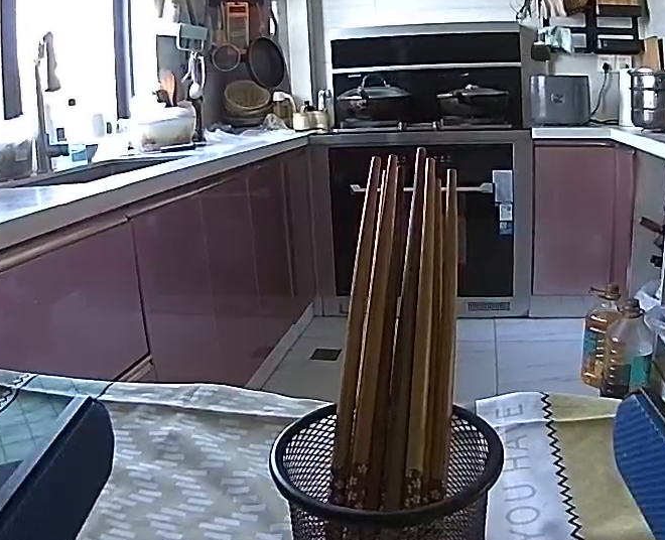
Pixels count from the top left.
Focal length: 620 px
Query: Need to know how much deeper the spot at pixel [566, 228] is than the spot at pixel [228, 172].
Result: ~2.0ft
Query: Quick one: the spot at pixel [329, 430] or the spot at pixel [547, 30], which is farther out from the camera?
Result: The spot at pixel [547, 30]
Query: the depth at the spot at pixel [356, 36]?
Result: ~9.0ft
